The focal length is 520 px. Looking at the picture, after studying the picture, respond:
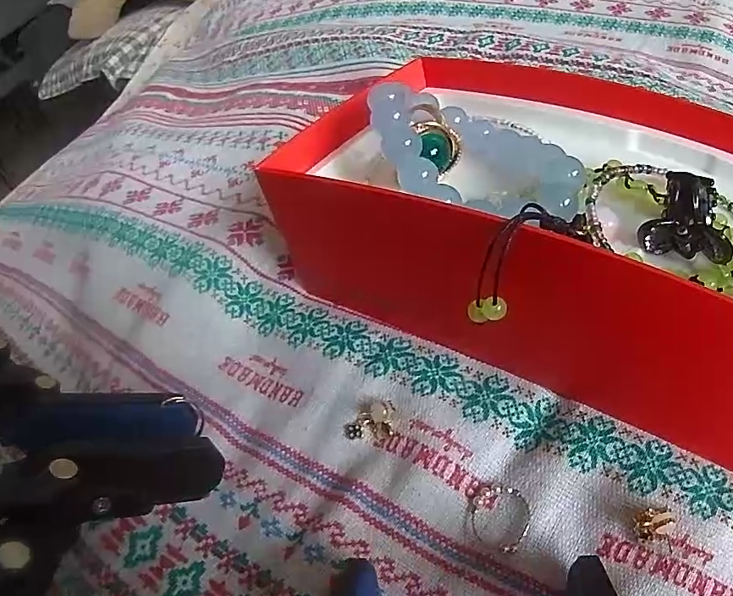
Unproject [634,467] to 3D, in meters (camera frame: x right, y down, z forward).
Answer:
(0.069, 0.042, 0.117)

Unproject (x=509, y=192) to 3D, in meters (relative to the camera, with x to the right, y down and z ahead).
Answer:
(0.041, -0.033, 0.150)

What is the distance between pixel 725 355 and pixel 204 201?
0.222 metres

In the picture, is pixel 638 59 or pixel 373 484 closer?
pixel 373 484

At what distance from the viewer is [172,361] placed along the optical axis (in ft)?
0.604

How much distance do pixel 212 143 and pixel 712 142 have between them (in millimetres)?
240

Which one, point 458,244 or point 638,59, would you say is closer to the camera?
point 458,244

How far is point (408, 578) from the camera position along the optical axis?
11.6 centimetres

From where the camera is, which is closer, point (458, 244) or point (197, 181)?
point (458, 244)

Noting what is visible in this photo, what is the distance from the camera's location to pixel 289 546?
0.129m

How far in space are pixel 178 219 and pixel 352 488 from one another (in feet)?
0.515

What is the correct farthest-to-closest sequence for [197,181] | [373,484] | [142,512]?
1. [197,181]
2. [373,484]
3. [142,512]

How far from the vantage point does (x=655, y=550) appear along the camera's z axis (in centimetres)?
10.0

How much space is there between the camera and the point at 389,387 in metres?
0.155

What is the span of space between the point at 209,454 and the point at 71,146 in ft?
1.409

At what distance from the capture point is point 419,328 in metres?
0.165

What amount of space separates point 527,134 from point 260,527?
6.10 inches

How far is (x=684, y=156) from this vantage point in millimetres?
146

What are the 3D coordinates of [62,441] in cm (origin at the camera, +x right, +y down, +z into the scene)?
(-8.3, 3.1, 12.0)

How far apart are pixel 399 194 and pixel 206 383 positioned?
9.6cm

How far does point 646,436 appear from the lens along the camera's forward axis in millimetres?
123

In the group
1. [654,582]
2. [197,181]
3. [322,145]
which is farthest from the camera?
[197,181]

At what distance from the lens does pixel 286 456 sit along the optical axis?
0.493 feet
